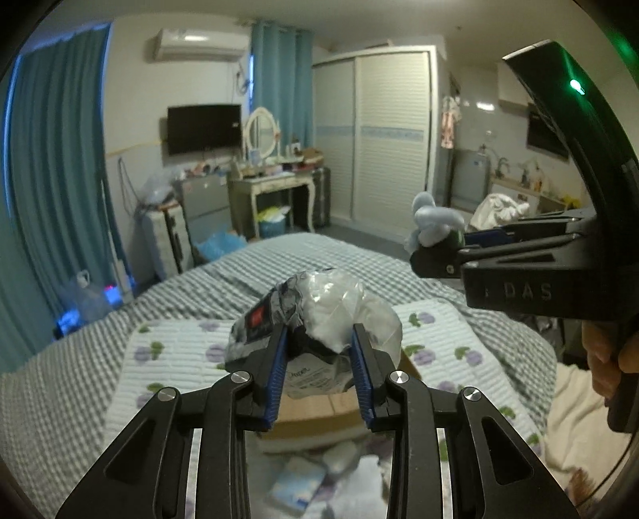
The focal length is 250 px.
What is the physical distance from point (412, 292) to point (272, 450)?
50.6 centimetres

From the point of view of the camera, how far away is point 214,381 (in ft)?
1.205

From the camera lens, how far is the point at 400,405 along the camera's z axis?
69mm

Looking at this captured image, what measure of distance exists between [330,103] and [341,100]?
15.9 centimetres

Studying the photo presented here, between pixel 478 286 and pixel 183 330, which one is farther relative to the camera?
pixel 183 330

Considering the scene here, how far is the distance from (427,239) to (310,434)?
0.245 metres

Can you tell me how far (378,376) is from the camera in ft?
0.263

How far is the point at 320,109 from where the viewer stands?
2464 mm

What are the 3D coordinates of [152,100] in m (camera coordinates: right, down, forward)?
(-1.328, -1.371, 1.319)

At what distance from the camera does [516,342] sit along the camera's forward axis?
417 mm

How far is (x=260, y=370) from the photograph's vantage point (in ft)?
0.273

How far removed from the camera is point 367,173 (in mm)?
2412

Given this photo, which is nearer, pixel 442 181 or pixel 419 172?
pixel 419 172

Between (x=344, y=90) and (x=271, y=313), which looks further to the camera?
(x=344, y=90)

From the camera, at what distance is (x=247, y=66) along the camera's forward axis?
178.7 centimetres

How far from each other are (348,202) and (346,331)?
2.738 m

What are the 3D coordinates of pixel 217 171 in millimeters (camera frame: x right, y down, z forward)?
(-804, -792, 1806)
